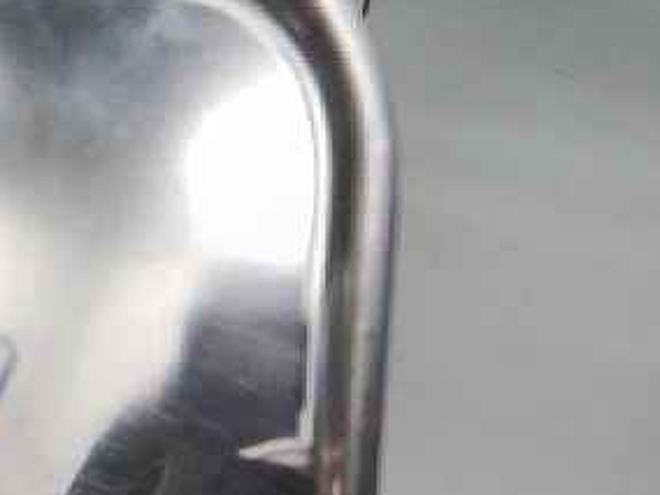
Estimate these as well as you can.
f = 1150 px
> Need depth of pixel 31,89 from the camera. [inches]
7.9 in
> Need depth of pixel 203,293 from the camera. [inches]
7.5 in
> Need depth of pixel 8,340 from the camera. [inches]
7.9 in
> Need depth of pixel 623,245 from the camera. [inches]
62.1 in
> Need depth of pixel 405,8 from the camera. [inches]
78.6 in
